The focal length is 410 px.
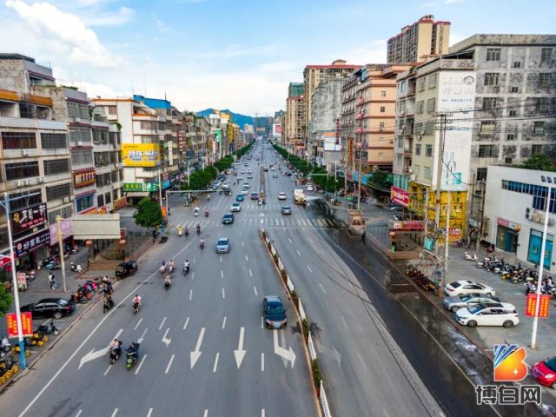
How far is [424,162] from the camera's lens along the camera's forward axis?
56260mm

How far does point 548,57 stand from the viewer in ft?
167

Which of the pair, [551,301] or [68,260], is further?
[68,260]

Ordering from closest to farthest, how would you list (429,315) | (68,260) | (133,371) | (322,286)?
1. (133,371)
2. (429,315)
3. (322,286)
4. (68,260)

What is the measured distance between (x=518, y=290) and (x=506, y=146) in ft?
77.3

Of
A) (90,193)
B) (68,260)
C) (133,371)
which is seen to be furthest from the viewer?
(90,193)

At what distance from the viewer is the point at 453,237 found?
52724 mm

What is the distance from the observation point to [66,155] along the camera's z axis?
51750 millimetres

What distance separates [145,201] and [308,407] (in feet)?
144

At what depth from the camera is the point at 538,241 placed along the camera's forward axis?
4244 centimetres

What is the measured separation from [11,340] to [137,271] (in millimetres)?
15835

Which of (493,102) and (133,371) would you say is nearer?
(133,371)

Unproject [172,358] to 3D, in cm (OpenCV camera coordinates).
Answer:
(-634, 901, 2477)

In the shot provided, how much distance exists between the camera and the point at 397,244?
5273 cm

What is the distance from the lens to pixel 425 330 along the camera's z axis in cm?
2855

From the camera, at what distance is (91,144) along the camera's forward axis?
196 feet

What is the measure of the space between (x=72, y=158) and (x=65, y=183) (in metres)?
4.17

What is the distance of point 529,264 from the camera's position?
4350 cm

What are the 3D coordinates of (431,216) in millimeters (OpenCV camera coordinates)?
(20263, 1100, 54415)

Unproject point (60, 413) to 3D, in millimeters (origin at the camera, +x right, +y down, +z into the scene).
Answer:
(-10422, 9803, 19744)

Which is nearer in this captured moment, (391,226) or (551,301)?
(551,301)

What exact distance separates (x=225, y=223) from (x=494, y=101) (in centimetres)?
4214

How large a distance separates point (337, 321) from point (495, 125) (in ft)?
123
